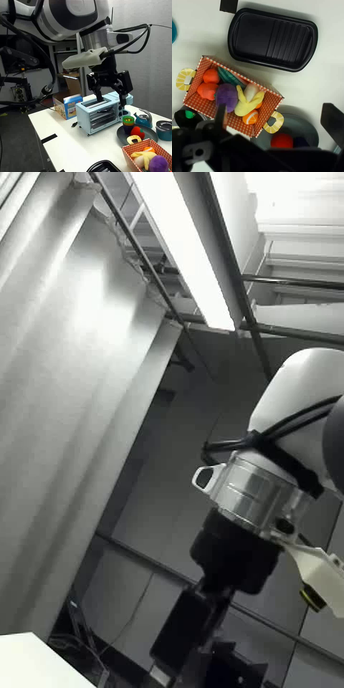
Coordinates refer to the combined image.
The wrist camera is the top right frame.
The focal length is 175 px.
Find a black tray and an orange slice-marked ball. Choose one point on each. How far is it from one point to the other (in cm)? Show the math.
Black tray: pixel (253, 35), depth ~ 54.2 cm
Orange slice-marked ball: pixel (250, 117), depth ~ 56.7 cm
Gap across the image ~ 25.6 cm
Depth gap = 56.7 - 54.2 = 2.5 cm
Straight-line distance = sqrt(gap across the image**2 + depth gap**2) = sqrt(25.6**2 + 2.5**2) = 25.7 cm
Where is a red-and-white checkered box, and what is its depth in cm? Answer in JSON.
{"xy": [271, 101], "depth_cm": 55.6}
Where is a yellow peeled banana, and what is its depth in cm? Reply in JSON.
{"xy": [243, 108], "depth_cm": 53.3}
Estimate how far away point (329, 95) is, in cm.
59.3
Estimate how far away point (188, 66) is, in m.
0.612
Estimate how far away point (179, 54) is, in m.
0.598
